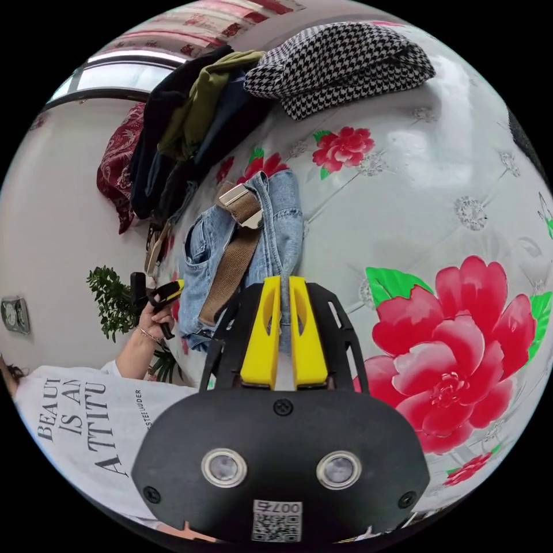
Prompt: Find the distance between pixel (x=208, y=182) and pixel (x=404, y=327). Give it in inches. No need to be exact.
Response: 21 in

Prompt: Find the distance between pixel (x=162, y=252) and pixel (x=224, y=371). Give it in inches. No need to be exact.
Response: 40 in

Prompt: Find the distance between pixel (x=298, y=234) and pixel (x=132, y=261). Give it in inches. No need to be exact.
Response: 54 in

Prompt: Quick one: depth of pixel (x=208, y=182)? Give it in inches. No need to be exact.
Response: 16 in

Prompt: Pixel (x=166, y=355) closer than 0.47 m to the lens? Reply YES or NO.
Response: NO

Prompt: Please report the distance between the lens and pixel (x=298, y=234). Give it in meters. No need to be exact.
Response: 0.18 m

